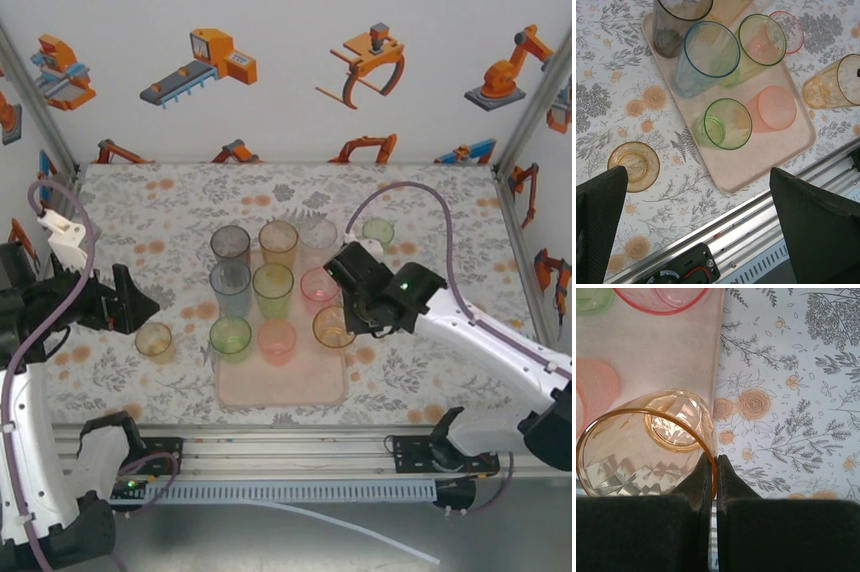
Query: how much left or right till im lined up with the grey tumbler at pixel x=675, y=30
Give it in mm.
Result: Left: 35 millimetres.
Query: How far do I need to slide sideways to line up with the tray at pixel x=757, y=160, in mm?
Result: Right: 123 millimetres.
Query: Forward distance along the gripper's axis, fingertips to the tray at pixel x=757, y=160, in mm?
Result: 198 millimetres.
